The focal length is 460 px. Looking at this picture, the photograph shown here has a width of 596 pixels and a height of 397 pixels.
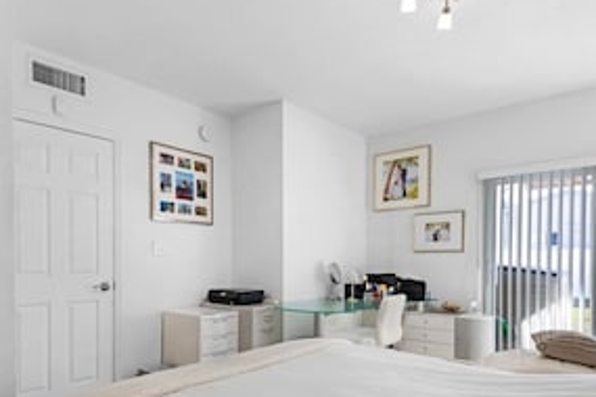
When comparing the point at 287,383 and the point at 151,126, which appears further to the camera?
the point at 151,126

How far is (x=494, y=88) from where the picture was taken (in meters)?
4.24

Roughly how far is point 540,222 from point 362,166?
1.97 metres

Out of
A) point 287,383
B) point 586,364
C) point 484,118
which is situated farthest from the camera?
point 484,118

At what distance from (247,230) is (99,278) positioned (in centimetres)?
153

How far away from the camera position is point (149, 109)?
4.15m

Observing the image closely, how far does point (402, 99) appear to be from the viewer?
4.49 m

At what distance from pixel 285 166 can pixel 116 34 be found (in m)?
1.81

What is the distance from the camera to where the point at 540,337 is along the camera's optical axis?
121 inches

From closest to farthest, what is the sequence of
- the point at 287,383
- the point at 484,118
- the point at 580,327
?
the point at 287,383
the point at 580,327
the point at 484,118

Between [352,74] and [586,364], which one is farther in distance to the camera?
[352,74]

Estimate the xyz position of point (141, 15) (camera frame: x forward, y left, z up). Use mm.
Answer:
(3016, 980, 1080)

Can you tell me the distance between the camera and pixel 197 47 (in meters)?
3.42

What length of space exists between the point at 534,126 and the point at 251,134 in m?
2.65

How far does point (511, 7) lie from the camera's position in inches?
117

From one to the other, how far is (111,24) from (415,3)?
186cm

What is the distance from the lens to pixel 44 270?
328 cm

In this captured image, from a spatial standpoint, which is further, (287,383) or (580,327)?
(580,327)

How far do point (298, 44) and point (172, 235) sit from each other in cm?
198

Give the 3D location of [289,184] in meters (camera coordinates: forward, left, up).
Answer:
(4.48, 0.10, 0.07)

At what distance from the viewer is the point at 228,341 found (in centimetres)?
391

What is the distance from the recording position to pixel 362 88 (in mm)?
4218

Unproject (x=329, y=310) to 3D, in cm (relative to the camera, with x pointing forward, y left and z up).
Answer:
(363, -24, -93)
